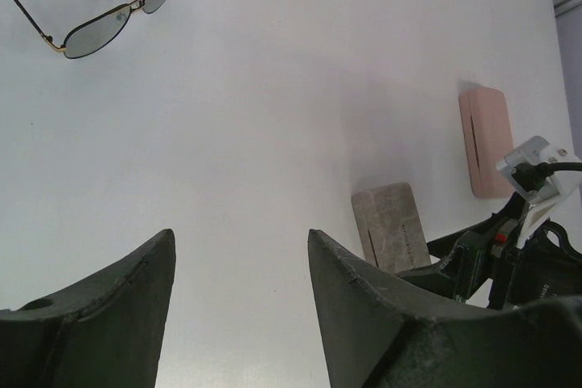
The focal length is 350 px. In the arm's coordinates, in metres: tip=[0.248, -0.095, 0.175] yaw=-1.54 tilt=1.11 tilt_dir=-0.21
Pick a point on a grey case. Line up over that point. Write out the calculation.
Grey case: pixel (385, 206)
Where the gripper would land: (159, 249)
Error right in the image ≈ 0.233 m
Error up in the image ≈ 0.046 m
Image right, in the arm's axes = (cos(yaw), sin(yaw)) = (cos(-1.54), sin(-1.54)) = (0.031, -1.000)
Image up, in the arm's axes = (-sin(yaw), cos(yaw)) = (1.000, 0.031)
Move = error right × image right + error up × image up = 0.233 × (0.031, -1.000) + 0.046 × (1.000, 0.031) = (0.053, -0.232) m
Target = tip + move = (0.248, -0.095) + (0.053, -0.232) = (0.301, -0.327) m
Distance to move = √(0.053² + (-0.232)²) = 0.238 m
Lined up to begin with (within 0.02 m)? 0.238 ≥ 0.02, so no
